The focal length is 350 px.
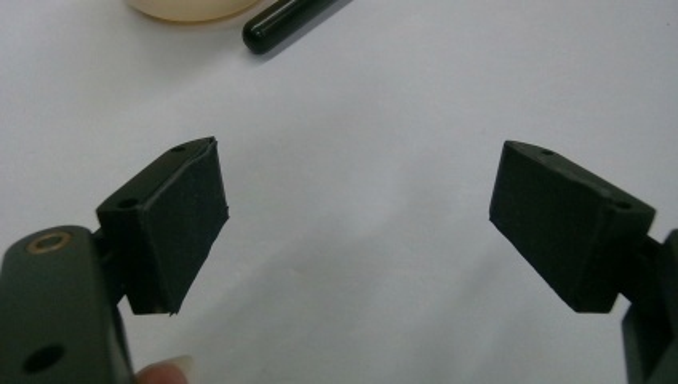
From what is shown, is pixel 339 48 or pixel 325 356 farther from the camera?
pixel 339 48

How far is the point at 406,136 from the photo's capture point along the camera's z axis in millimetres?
159

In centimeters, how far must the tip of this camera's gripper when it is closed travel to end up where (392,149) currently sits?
5.4

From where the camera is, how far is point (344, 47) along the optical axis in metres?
0.189

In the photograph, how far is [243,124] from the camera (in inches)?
6.45

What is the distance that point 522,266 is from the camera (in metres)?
0.132

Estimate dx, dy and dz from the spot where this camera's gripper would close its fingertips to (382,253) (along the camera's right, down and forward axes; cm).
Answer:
(1.2, 2.8, 2.6)

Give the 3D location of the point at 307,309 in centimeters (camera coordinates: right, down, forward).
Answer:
(-1.1, 4.2, 12.4)

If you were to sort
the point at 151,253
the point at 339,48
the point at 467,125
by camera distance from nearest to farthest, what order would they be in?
the point at 151,253, the point at 467,125, the point at 339,48

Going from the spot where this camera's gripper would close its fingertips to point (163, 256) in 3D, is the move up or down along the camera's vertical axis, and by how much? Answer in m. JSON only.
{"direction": "down", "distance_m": 0.018}

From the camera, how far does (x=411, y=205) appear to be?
0.143m

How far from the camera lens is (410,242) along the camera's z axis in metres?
0.136

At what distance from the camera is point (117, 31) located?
0.648 feet

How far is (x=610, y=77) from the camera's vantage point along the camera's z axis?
0.178 metres

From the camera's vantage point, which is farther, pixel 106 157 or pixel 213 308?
pixel 106 157

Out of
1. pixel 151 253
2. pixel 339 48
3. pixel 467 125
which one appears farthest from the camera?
pixel 339 48

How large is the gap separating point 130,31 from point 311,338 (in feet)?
0.644

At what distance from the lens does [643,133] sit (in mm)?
161

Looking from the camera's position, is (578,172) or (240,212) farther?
(240,212)

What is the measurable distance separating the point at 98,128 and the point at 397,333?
16.3 cm

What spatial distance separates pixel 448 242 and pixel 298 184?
6.5 centimetres

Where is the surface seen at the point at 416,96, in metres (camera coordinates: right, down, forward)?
(0.038, -0.047, 0.171)

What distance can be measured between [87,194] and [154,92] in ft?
0.197

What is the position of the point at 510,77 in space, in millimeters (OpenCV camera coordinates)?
(88, -59, 177)

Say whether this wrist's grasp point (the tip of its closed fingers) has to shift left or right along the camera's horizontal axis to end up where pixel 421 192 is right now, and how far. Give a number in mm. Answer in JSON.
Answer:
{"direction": "right", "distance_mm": 30}

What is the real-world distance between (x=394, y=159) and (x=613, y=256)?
0.093m

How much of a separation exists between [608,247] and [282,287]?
9.8 centimetres
